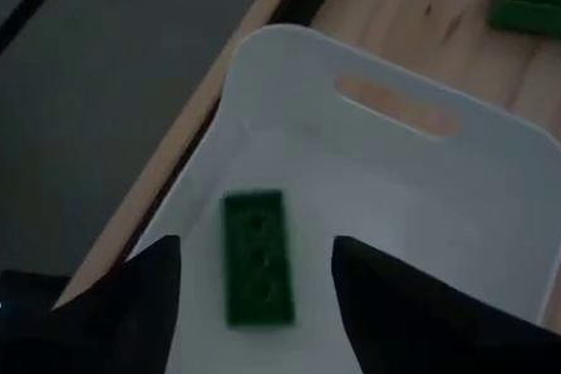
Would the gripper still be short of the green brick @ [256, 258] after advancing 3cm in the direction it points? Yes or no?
yes

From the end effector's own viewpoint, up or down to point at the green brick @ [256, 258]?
down

